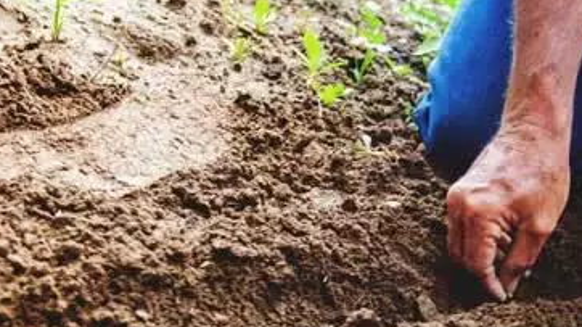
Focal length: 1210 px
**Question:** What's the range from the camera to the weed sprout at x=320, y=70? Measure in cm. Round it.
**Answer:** Estimated at 99 centimetres.

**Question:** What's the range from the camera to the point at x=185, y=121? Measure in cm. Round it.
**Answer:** Estimated at 88 centimetres.

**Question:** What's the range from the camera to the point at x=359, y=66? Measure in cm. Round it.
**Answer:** Estimated at 102 centimetres.

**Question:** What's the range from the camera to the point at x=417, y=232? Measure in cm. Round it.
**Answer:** Estimated at 83 centimetres.

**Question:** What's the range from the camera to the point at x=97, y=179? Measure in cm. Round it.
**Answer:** Estimated at 80 centimetres.

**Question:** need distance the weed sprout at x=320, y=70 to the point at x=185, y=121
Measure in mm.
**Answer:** I get 156 millimetres.

